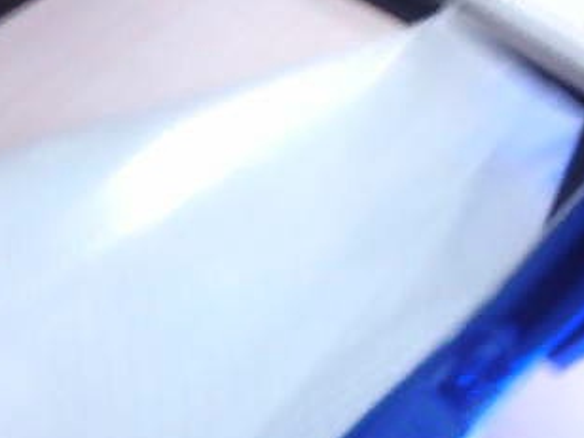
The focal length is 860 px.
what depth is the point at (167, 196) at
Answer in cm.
33.7
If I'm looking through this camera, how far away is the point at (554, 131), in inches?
15.1
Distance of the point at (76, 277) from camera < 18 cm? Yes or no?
No.
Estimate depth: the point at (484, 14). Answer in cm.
39.8
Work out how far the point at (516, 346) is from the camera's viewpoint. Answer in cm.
9.6
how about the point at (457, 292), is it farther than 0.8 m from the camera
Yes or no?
No.
